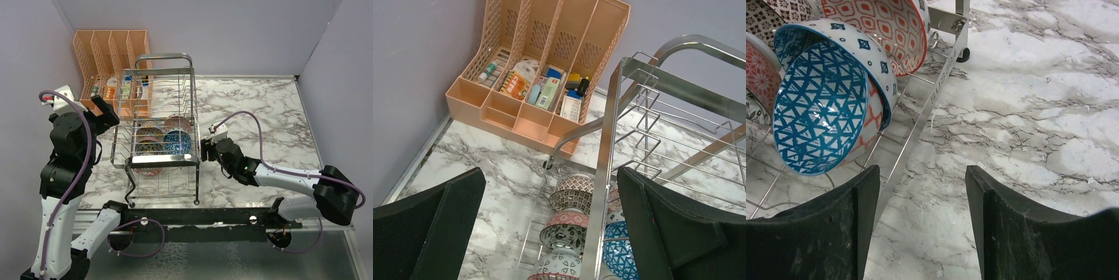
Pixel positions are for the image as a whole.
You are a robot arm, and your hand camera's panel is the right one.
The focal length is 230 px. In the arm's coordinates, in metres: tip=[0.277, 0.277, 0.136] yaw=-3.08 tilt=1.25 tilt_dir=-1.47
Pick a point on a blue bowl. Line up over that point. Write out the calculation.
Blue bowl: pixel (822, 111)
Going straight down, the gripper lands at: (937, 195)
Error right in the image ≈ -0.116 m
Error up in the image ≈ 0.080 m
Image right, in the arm's axes = (cos(yaw), sin(yaw)) = (cos(-3.08), sin(-3.08)) = (-0.998, -0.062)
Image up, in the arm's axes = (-sin(yaw), cos(yaw)) = (0.062, -0.998)
Move = error right × image right + error up × image up = -0.116 × (-0.998, -0.062) + 0.080 × (0.062, -0.998) = (0.121, -0.073) m
New position = tip + move = (0.277, 0.277) + (0.121, -0.073) = (0.398, 0.204) m
Distance to move = √(0.121² + (-0.073)²) = 0.141 m
Lined up before the move (within 0.02 m)? 0.141 ≥ 0.02, so no
